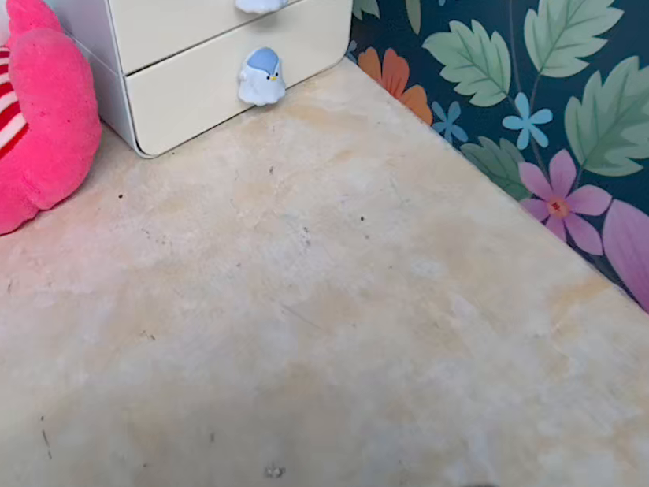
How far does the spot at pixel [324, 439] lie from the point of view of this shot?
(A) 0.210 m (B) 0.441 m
(A) 0.210 m
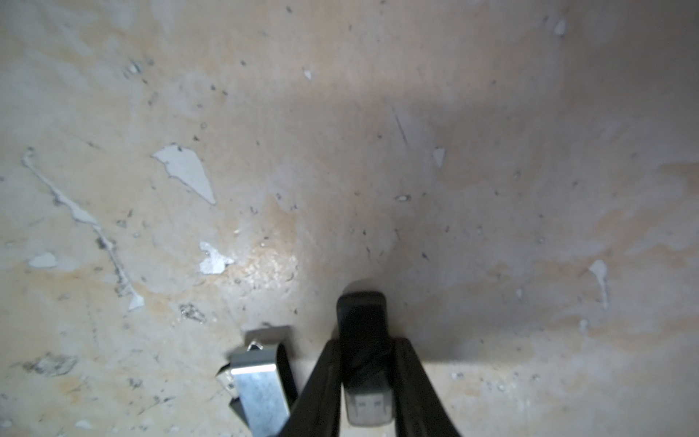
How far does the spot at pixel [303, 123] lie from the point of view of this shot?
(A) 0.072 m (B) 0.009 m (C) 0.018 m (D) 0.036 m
(A) 0.072 m
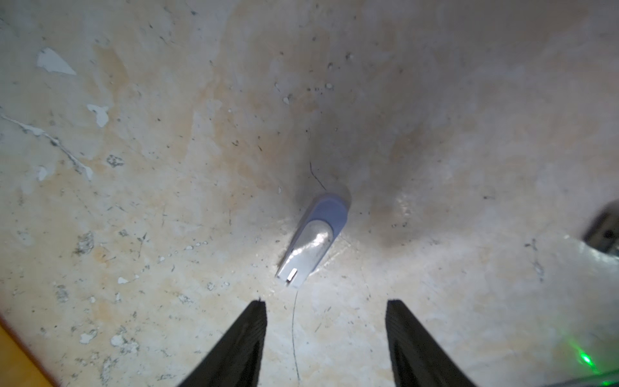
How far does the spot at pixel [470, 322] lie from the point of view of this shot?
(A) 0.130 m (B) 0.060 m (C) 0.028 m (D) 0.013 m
(A) 0.130 m
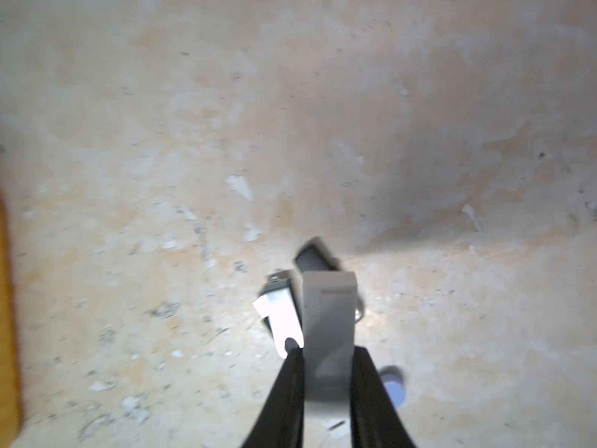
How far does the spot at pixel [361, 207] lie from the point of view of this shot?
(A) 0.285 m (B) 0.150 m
(B) 0.150 m
